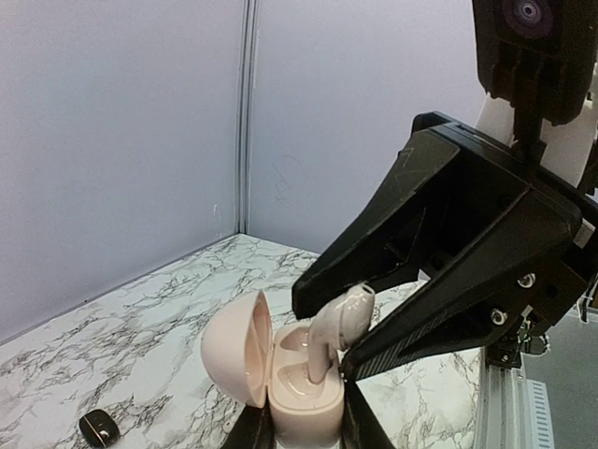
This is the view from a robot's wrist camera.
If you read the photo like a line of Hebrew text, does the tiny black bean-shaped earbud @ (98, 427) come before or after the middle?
after
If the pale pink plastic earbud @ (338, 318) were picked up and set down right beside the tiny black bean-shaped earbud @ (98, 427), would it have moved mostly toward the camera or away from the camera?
away from the camera
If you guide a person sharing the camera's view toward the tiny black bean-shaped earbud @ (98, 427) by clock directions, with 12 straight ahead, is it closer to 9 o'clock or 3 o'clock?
9 o'clock
